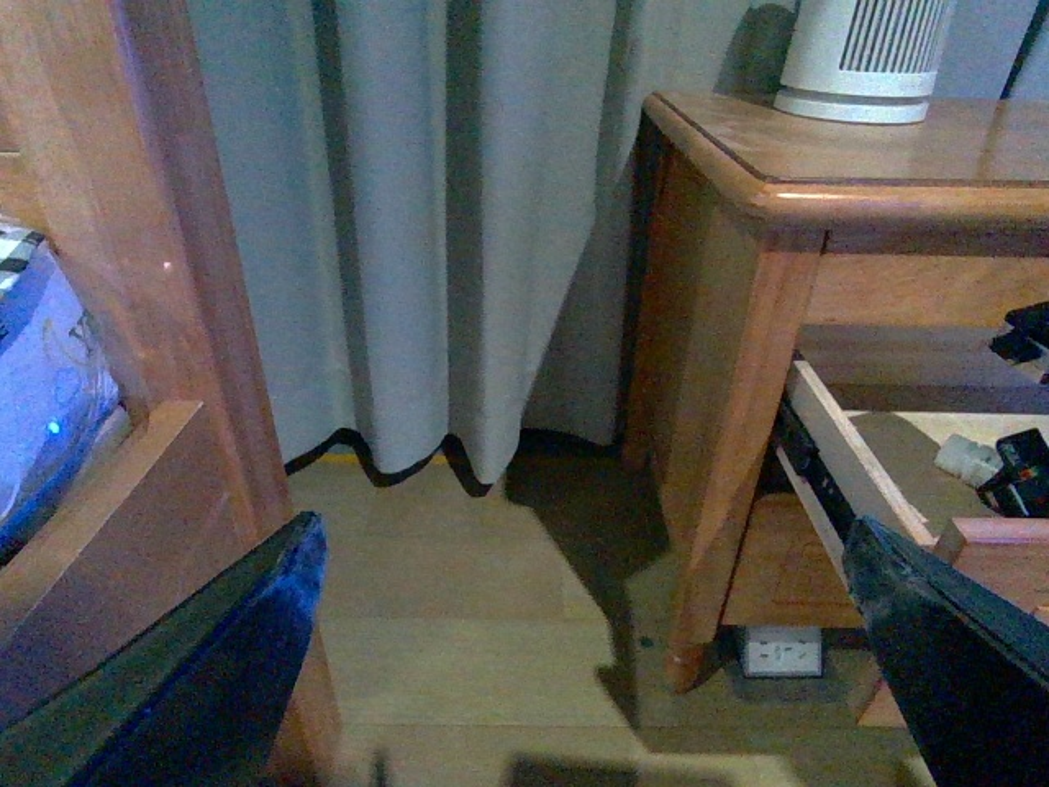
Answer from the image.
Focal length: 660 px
Query: How far apart, point to point, are the wall socket @ x=782, y=651 and the drawer @ x=853, y=476?
Result: 379 millimeters
Query: What gripper opening do I need for the bottle @ x=967, y=464?
Result: 25 millimeters
Query: Give me a length estimate for the bottle @ x=967, y=464.
Result: 37 millimeters
